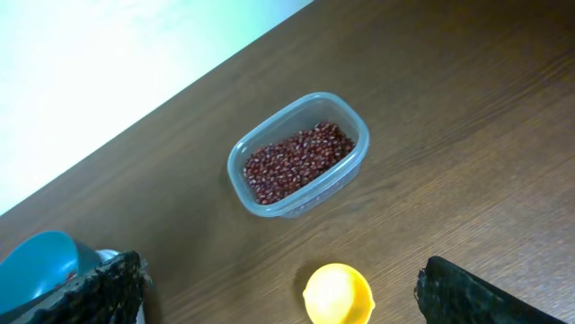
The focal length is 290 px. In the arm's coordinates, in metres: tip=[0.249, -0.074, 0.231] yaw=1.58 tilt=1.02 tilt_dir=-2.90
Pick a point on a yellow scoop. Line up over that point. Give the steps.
Yellow scoop: at (338, 297)
Going straight down, the gripper lands at: (369, 315)
Offset right in the picture ≈ -0.029 m
Offset up in the picture ≈ 0.017 m
Picture right, in the arm's axes = (cos(yaw), sin(yaw)) = (cos(1.58), sin(1.58)) = (-0.009, 1.000)
Picture up, in the arm's axes = (-sin(yaw), cos(yaw)) = (-1.000, -0.009)
Move = offset right × picture right + offset up × picture up = -0.029 × (-0.009, 1.000) + 0.017 × (-1.000, -0.009) = (-0.017, -0.029) m
Target = tip + move = (0.249, -0.074) + (-0.017, -0.029) = (0.232, -0.103) m
Length of the move = √((-0.017)² + (-0.029)²) = 0.034 m
Already lined up (within 0.02 m)? 0.034 ≥ 0.02, so no
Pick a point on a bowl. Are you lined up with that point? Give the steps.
Bowl: at (320, 106)
Going straight down, the gripper lands at: (369, 315)
Offset right in the picture ≈ -0.023 m
Offset up in the picture ≈ 0.230 m
Picture right, in the arm's axes = (cos(yaw), sin(yaw)) = (cos(1.58), sin(1.58)) = (-0.009, 1.000)
Picture up, in the arm's axes = (-sin(yaw), cos(yaw)) = (-1.000, -0.009)
Move = offset right × picture right + offset up × picture up = -0.023 × (-0.009, 1.000) + 0.230 × (-1.000, -0.009) = (-0.230, -0.025) m
Target = tip + move = (0.249, -0.074) + (-0.230, -0.025) = (0.019, -0.099) m
Length of the move = √((-0.230)² + (-0.025)²) = 0.231 m
Lined up (within 0.02 m)? 0.231 ≥ 0.02, so no
